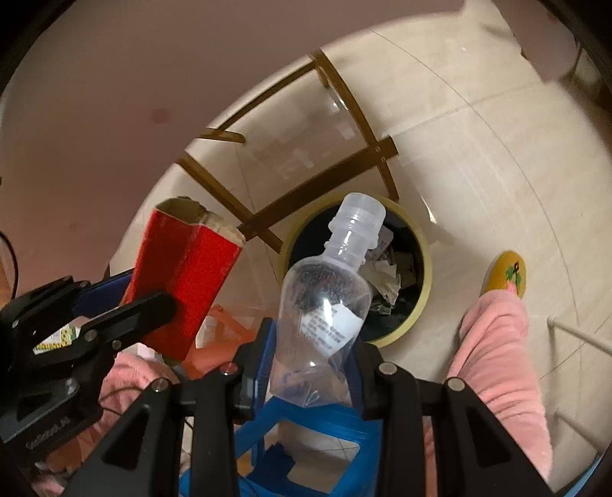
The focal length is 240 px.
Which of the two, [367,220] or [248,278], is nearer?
[367,220]

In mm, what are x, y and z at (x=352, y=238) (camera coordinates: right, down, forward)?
(23, -13, 119)

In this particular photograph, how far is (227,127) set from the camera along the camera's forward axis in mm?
649

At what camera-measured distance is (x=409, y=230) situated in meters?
0.309

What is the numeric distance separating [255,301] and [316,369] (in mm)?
633

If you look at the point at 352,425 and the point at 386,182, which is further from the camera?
the point at 386,182

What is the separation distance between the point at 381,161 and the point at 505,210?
34.1cm

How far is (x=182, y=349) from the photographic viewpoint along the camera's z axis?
0.371 feet

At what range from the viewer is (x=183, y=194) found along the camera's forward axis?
937mm

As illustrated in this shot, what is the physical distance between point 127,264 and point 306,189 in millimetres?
1371

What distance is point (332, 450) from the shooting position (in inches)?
21.35

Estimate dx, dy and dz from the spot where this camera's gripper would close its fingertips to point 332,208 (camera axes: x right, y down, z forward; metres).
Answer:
(0.039, -0.122, 0.228)

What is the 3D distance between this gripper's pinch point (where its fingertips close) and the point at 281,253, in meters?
0.259

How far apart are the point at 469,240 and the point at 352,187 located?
0.329 metres

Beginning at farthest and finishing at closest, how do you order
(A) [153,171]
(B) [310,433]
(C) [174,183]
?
1. (C) [174,183]
2. (B) [310,433]
3. (A) [153,171]

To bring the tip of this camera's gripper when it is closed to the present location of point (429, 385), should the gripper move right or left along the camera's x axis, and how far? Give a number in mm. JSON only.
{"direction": "right", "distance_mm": 45}

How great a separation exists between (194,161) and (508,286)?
0.703 m

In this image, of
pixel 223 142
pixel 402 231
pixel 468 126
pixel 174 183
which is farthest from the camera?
pixel 174 183

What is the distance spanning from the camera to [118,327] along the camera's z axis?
0.077 meters

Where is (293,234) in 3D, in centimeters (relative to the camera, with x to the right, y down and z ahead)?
(-2.2, -4.6, 37.3)

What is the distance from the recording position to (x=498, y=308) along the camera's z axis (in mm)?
305

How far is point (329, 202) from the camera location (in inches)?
13.74

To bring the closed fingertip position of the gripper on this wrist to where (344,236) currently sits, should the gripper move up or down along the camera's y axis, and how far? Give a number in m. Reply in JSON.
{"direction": "up", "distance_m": 0.050}

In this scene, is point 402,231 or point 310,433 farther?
point 310,433

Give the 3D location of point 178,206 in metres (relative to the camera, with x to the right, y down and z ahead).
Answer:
(-0.065, -0.028, 0.102)

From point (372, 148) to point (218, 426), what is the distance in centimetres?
47.6

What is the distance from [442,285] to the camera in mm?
473
